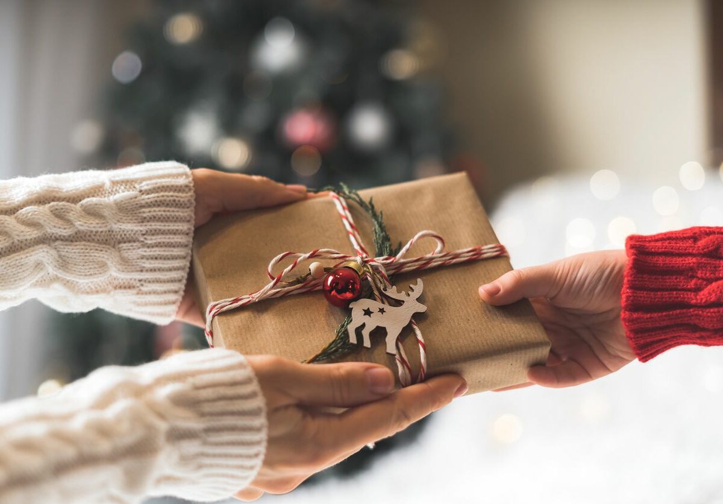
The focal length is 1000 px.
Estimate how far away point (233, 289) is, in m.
0.56
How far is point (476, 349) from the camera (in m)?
0.55
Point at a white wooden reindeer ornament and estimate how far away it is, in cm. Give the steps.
Location: (385, 315)
Opposite edges: (349, 334), (423, 286)
Size in the image = √((423 - 349)² + (334 - 286)²) = 88 px
True size ≈ 4.9 cm
Depth = focal length × true size / size in the image = 1000 × 4.9 / 88 = 55.7 cm
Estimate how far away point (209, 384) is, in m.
0.49
